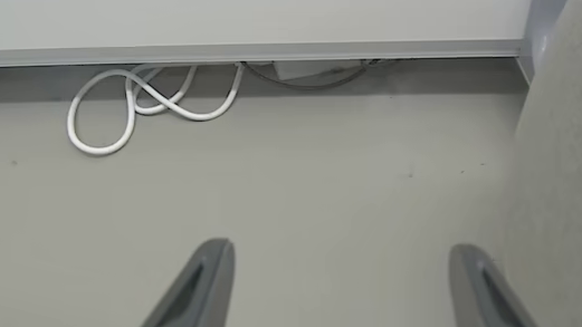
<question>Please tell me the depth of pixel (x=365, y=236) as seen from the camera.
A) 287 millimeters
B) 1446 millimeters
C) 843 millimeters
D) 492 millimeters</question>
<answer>D</answer>
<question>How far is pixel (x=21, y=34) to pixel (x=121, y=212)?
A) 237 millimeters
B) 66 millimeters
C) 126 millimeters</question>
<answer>A</answer>
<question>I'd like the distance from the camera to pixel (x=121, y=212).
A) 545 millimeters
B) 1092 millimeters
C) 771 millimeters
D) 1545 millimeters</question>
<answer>A</answer>
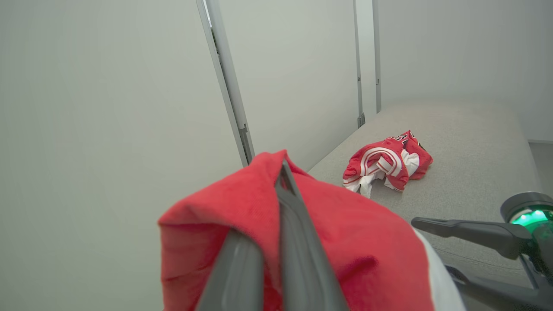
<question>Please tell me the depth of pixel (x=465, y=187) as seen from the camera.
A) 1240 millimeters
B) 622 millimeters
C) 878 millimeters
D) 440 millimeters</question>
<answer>D</answer>
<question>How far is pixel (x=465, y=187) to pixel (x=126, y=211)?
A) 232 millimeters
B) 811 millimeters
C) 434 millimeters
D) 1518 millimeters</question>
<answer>B</answer>
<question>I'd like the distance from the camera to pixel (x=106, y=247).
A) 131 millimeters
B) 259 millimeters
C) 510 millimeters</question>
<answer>C</answer>
